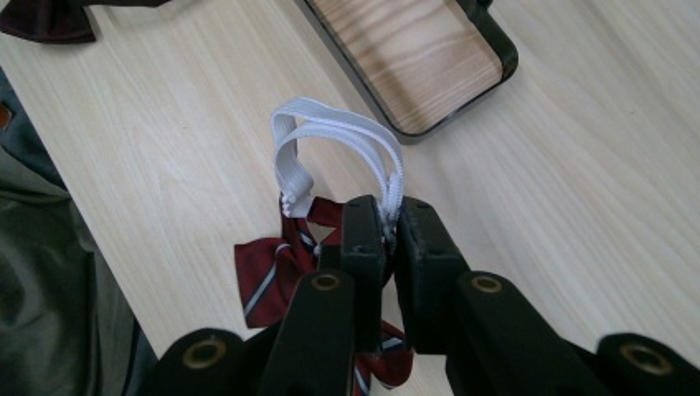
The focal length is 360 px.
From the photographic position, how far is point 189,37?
0.918 ft

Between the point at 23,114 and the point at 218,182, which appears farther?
the point at 23,114

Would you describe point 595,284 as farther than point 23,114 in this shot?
No

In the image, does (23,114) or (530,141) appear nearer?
(530,141)

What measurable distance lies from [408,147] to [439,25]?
0.092 meters

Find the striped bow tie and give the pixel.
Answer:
[274, 266]

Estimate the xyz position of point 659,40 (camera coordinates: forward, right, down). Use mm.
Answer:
(265, 230, -117)

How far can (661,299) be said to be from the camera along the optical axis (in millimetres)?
249

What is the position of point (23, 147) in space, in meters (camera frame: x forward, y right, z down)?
(0.334, -0.305, -0.047)

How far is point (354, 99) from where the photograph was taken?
0.271 meters

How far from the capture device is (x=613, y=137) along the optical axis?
0.260 m

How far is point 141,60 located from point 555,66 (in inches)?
12.52

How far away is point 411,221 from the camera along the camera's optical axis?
92 millimetres

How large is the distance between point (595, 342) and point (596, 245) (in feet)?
0.224

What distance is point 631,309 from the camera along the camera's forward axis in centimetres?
25.0

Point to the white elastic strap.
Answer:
[342, 139]

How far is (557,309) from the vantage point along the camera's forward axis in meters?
0.254

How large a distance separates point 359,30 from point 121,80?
0.621ft

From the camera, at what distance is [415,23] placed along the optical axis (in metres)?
0.262
